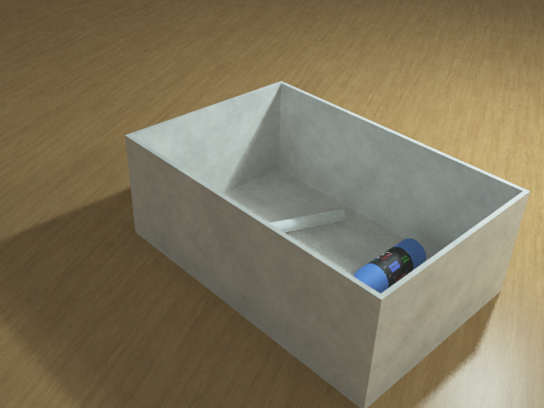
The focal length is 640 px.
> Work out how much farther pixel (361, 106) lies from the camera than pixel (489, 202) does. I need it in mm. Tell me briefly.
Roughly 717 mm.
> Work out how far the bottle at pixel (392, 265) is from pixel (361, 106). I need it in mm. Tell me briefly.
~797 mm
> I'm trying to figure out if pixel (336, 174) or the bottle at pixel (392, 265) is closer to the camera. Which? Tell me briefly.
It's the bottle at pixel (392, 265).
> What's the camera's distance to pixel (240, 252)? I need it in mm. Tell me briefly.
Pixel (240, 252) sits about 1048 mm away.
